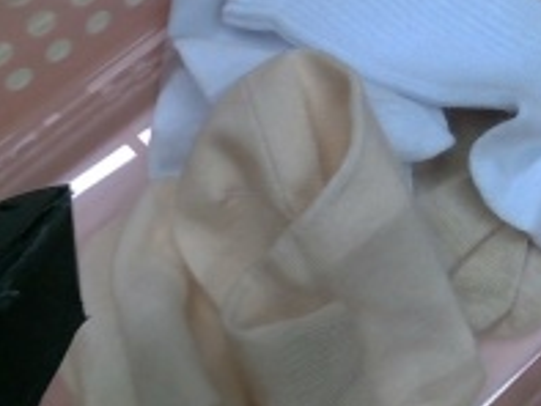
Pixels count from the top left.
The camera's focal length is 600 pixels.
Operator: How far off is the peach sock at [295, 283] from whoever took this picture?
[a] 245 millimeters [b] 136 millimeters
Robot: b
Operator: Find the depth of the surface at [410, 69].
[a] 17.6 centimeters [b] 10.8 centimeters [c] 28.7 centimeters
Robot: a
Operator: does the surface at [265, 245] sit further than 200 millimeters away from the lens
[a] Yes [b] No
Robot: b
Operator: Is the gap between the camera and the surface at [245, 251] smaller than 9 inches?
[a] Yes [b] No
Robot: a
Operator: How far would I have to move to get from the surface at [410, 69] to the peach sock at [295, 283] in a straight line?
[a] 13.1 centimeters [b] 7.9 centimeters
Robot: b
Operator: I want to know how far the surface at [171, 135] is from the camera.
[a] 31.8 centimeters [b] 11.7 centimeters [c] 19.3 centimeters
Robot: c
